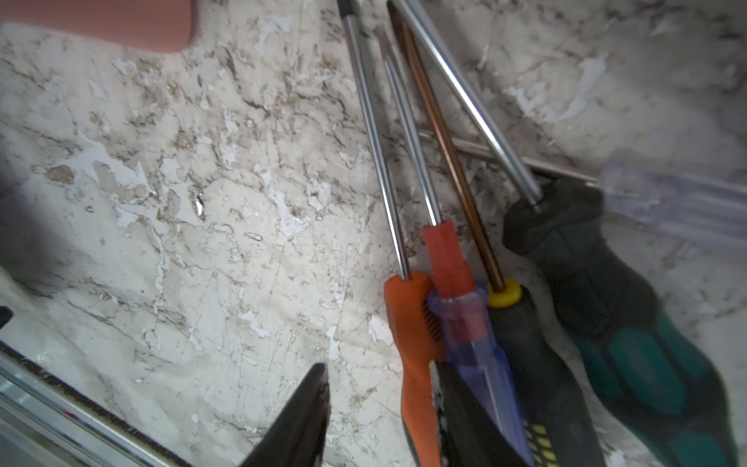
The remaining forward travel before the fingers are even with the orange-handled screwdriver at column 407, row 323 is 0.4 in.
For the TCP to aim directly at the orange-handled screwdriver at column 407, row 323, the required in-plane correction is 0.5 in right and 0.7 in up.
